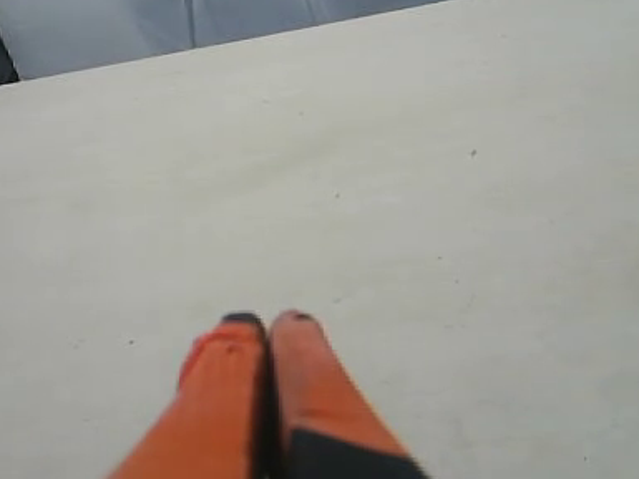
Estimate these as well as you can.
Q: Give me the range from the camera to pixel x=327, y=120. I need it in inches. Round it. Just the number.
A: 22
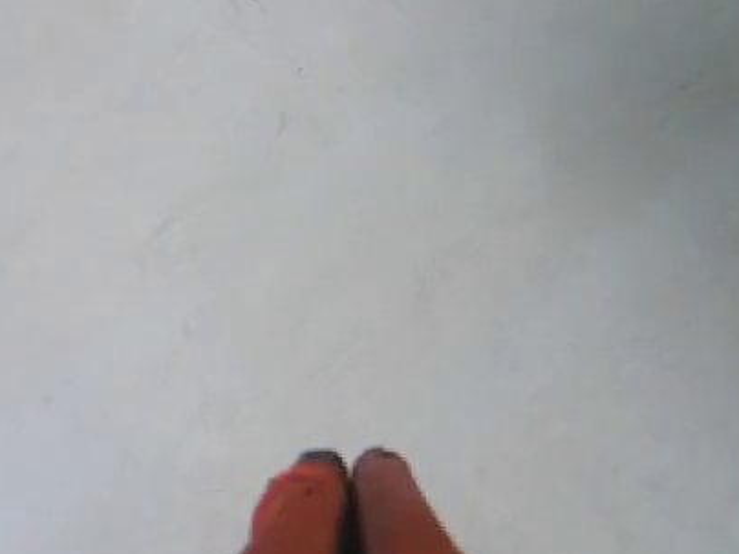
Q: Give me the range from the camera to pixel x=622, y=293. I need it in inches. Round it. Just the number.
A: 9
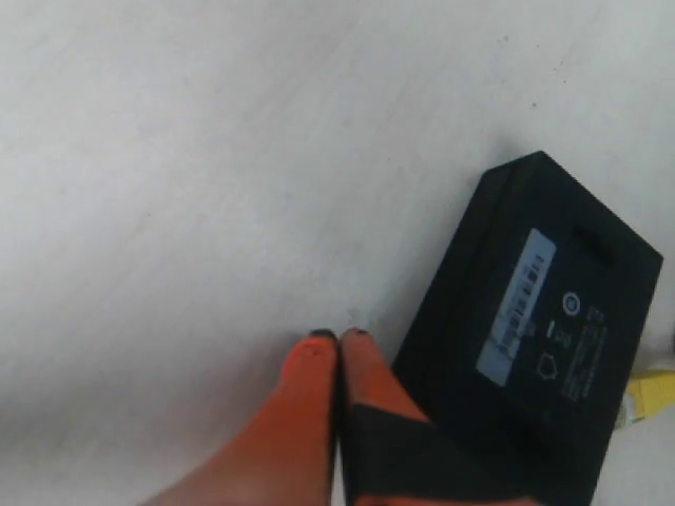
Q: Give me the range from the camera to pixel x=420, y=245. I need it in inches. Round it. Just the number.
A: 6
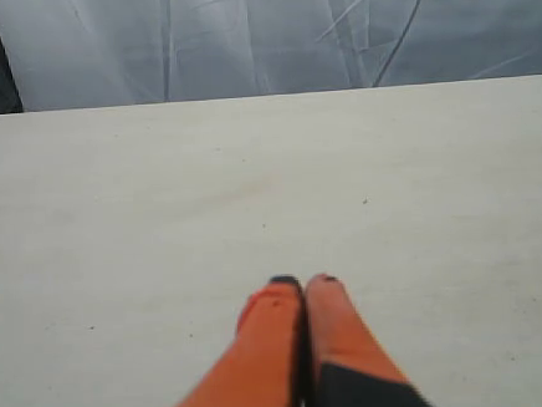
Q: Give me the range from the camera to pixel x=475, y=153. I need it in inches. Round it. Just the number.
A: 22
